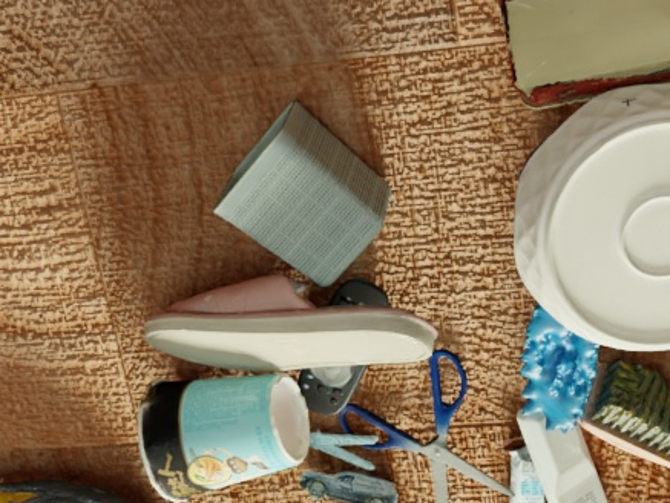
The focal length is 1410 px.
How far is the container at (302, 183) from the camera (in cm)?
111.4
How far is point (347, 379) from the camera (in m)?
1.189
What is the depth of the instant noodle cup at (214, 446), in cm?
120.0
